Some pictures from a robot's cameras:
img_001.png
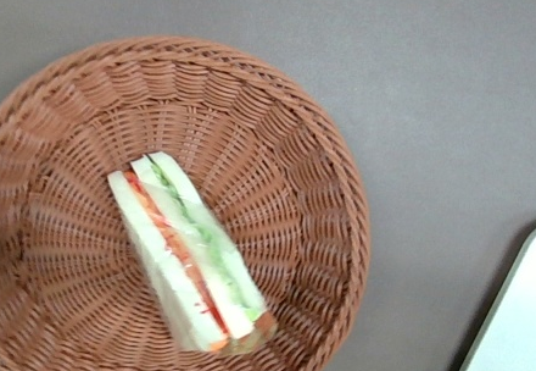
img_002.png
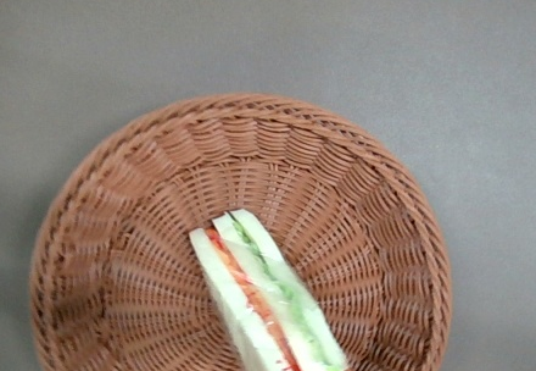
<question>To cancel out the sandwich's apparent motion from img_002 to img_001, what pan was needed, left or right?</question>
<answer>Left.</answer>
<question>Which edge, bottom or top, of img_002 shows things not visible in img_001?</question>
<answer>Top.</answer>
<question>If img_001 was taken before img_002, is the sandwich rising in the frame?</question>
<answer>No.</answer>
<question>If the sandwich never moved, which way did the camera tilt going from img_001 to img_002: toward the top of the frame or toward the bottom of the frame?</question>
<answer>Toward the top of the frame.</answer>
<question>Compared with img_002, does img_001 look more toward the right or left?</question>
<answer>Right.</answer>
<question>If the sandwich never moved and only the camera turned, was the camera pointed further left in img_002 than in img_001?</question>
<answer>Yes.</answer>
